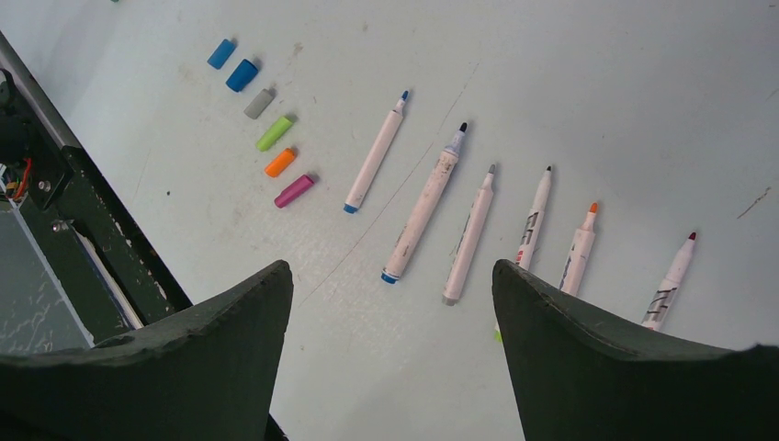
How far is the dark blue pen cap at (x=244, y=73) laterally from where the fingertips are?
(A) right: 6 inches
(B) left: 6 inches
(B)
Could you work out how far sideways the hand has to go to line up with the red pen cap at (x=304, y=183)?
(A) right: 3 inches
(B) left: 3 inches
(B)
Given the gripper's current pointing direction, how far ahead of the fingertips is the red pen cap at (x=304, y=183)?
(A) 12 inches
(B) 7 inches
(B)
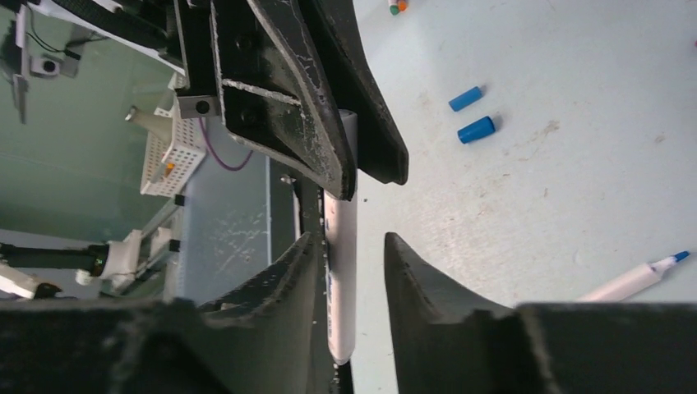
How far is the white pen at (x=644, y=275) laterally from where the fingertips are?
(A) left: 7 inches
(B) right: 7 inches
(B)
